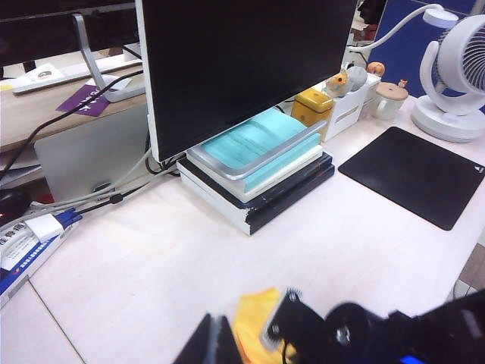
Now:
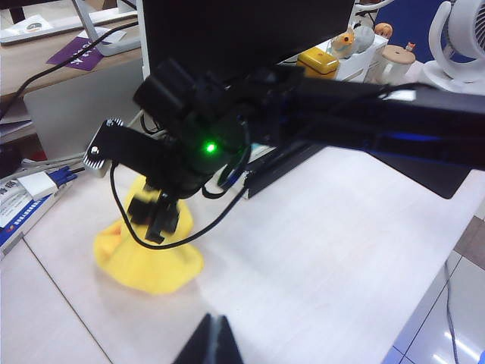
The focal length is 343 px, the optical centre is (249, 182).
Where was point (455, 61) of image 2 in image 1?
[447, 96]
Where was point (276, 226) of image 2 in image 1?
[279, 262]
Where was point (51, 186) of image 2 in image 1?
[58, 227]
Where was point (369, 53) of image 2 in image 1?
[363, 91]
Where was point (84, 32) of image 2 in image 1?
[92, 80]
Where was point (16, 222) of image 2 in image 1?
[22, 265]
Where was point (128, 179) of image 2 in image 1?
[132, 219]
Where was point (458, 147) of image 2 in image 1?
moved
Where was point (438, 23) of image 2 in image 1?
[428, 60]
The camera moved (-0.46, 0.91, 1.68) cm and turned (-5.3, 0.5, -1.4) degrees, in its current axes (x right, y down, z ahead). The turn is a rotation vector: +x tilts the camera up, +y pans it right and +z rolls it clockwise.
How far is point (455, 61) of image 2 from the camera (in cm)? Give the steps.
In image 1: (447, 96)
Lens distortion: small
Without the rotation = (447, 96) rotated by (5.3, -0.5, 1.4) degrees = (451, 67)
Parallax in y = 67 - 61 = 6 px, too small to triangulate
Depth ≈ 101.5 cm
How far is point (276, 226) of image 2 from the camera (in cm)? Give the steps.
In image 1: (279, 262)
Lens distortion: small
Without the rotation = (279, 262) rotated by (5.3, -0.5, 1.4) degrees = (274, 230)
Parallax in y = 230 - 226 = 4 px, too small to triangulate
Depth ≈ 60.9 cm
